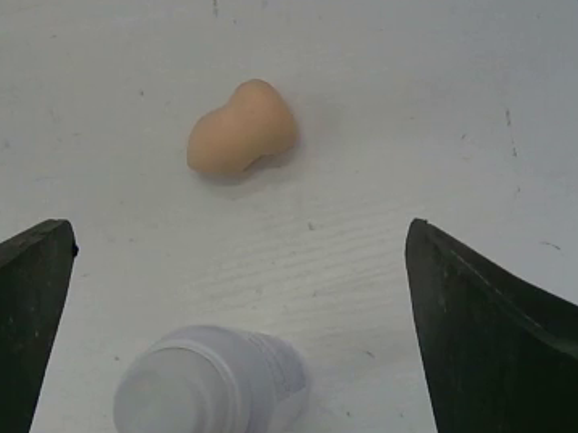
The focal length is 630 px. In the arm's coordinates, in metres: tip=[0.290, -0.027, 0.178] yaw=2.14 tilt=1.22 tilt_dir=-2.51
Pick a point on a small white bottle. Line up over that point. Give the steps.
Small white bottle: at (208, 398)
Where the gripper would land: (307, 312)
Error right in the image ≈ -0.010 m
Error up in the image ≈ -0.035 m
Image right, in the arm's axes = (cos(yaw), sin(yaw)) = (cos(2.14), sin(2.14)) = (-0.539, 0.842)
Image up, in the arm's axes = (-sin(yaw), cos(yaw)) = (-0.842, -0.539)
Move = error right · image right + error up · image up = -0.010 · (-0.539, 0.842) + (-0.035) · (-0.842, -0.539) = (0.035, 0.010) m
New position = tip + move = (0.290, -0.027) + (0.035, 0.010) = (0.325, -0.017) m
Distance to move = √(0.035² + 0.010²) = 0.036 m
Lined up to begin with (within 0.02 m)? 0.036 ≥ 0.02, so no
